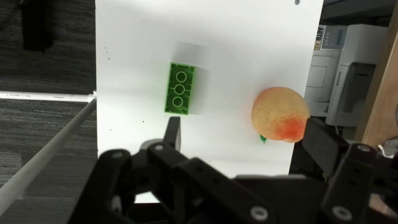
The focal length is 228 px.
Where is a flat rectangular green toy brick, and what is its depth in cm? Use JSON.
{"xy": [179, 88], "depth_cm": 29.8}
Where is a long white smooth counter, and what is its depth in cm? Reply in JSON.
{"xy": [134, 78], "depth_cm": 30.3}
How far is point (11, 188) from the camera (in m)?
0.44
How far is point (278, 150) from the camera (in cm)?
36.5
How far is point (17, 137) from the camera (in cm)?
106.0
